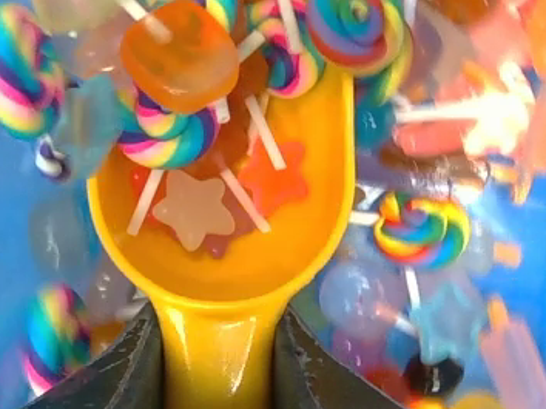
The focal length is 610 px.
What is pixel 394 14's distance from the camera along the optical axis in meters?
0.15

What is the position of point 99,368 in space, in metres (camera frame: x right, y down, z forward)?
(-0.029, 0.027, 0.098)

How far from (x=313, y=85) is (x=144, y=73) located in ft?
0.13

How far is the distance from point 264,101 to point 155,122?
1.11 inches

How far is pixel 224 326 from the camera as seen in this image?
0.380 ft

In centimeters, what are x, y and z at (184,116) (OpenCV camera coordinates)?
(-2.0, -1.9, 13.3)

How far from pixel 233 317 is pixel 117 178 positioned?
44mm

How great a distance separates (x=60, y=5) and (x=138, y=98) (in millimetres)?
25

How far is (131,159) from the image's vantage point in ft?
0.46

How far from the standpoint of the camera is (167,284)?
0.12m

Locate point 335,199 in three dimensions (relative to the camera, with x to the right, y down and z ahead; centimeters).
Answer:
(1.4, -0.1, 13.6)

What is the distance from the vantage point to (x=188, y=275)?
0.13 meters

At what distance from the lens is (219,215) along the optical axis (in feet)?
0.46

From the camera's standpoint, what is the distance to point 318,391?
0.09 meters

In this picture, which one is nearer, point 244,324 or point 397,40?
point 244,324

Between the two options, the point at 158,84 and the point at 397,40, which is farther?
the point at 397,40

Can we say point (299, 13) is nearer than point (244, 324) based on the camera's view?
No

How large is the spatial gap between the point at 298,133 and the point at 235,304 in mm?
50

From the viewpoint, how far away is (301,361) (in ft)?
0.34

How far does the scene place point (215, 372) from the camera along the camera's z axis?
11.3cm
